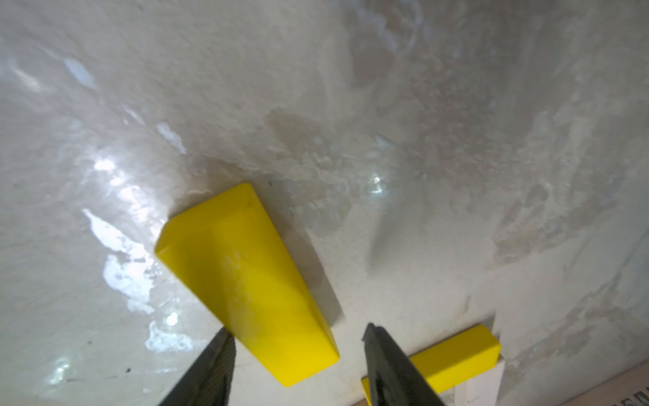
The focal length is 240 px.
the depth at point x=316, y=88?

About 7.0cm.

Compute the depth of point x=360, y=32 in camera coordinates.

About 6.7cm.

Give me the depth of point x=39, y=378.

About 8.6cm.

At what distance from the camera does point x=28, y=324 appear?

About 7.5cm.

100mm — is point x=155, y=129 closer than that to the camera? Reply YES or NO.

YES.

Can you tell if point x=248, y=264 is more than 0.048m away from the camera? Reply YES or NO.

YES.

